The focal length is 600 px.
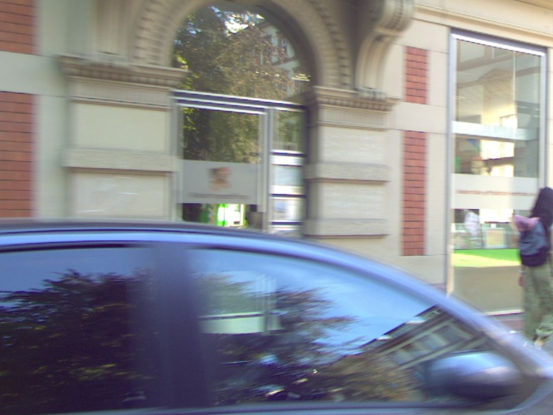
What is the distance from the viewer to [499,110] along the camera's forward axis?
11.8 meters

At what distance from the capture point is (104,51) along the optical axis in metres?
5.33

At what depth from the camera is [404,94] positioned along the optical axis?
21.7 ft

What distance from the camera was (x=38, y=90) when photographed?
17.5 feet

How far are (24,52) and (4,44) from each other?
145mm

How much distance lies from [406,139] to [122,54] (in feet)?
9.96

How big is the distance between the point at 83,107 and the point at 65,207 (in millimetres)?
814

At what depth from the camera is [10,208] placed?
527cm

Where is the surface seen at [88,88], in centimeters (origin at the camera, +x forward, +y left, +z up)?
(537, 154, 96)

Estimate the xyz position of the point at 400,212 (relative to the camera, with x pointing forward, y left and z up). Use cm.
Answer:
(658, -139, -6)

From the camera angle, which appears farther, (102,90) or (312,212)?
(312,212)

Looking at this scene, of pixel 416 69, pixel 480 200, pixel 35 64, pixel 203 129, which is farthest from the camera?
pixel 203 129

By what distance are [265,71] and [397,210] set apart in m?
3.54

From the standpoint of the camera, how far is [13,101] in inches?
207

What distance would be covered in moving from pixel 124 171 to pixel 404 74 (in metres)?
3.14

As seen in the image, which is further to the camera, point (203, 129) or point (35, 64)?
point (203, 129)

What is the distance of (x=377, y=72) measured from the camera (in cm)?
640

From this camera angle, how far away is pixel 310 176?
241 inches

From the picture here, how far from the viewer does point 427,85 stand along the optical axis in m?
6.70

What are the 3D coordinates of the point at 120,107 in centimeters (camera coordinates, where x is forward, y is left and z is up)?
(548, 131, 83)

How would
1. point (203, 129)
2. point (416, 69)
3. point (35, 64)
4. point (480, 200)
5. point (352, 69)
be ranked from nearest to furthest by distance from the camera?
point (35, 64), point (352, 69), point (416, 69), point (480, 200), point (203, 129)

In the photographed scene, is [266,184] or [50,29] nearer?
[50,29]

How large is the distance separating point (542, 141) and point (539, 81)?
0.75 m
